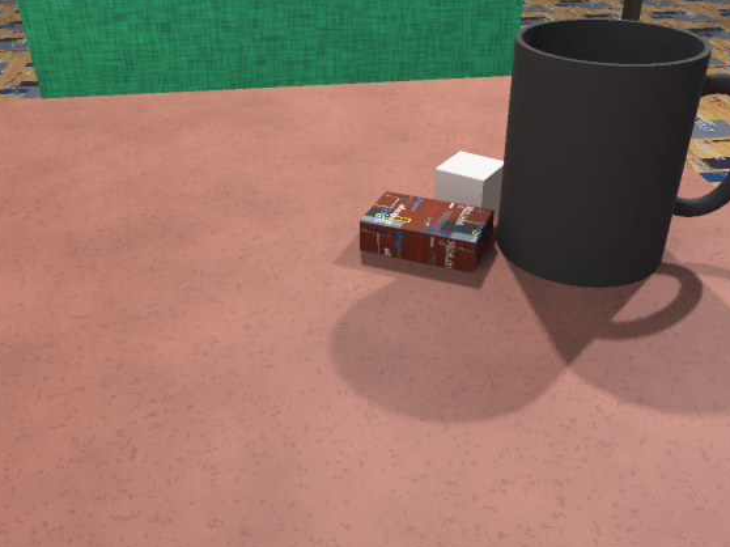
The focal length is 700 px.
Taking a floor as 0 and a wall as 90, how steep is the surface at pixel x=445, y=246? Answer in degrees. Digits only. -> 90
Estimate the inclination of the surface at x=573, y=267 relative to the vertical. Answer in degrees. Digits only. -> 0
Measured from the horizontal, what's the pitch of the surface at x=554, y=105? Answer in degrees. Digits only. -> 90
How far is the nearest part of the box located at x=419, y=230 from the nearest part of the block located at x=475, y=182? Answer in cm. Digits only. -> 1.1
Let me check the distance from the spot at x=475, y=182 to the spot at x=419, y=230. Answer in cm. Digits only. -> 5.4
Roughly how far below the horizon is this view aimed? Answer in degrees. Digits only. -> 32
